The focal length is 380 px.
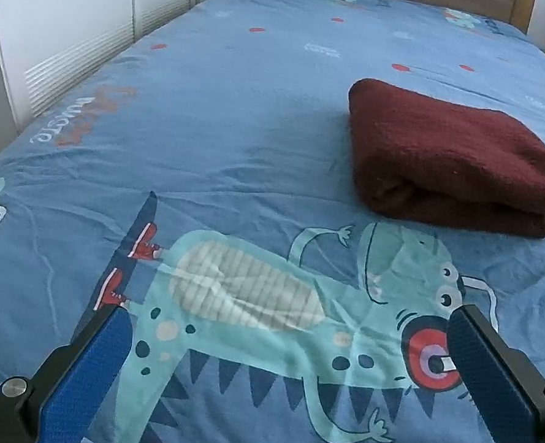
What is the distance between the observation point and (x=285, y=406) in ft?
0.683

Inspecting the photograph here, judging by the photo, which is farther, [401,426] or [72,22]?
[72,22]

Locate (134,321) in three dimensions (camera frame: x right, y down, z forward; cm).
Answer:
(-9.6, 7.0, 24.3)

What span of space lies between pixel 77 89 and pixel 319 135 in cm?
40.1

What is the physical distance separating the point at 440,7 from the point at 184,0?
48.12 inches

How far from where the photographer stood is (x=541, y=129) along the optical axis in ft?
1.843

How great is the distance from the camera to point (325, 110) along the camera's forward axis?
0.485 meters

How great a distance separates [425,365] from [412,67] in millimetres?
661

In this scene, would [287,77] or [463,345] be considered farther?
[287,77]

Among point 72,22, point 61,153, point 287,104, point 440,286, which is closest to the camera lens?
point 440,286

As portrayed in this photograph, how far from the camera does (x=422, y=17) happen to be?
1.170 meters

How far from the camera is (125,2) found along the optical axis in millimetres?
1111

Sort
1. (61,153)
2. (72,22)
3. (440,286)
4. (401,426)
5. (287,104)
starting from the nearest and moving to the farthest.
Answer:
(401,426)
(440,286)
(61,153)
(287,104)
(72,22)

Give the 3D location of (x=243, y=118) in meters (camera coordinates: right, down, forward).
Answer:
(-0.037, -0.127, 0.456)

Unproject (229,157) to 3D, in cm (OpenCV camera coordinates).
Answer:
(-4.5, -6.7, 38.8)

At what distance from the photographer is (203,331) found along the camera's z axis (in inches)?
9.56

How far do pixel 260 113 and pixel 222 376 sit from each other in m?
0.341

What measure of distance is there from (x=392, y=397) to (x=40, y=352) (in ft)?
0.781

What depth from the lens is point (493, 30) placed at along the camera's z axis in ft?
4.040

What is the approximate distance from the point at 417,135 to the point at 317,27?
699mm

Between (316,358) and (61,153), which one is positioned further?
(61,153)

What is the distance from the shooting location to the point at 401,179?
0.300 meters

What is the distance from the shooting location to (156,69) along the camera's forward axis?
1.927 ft
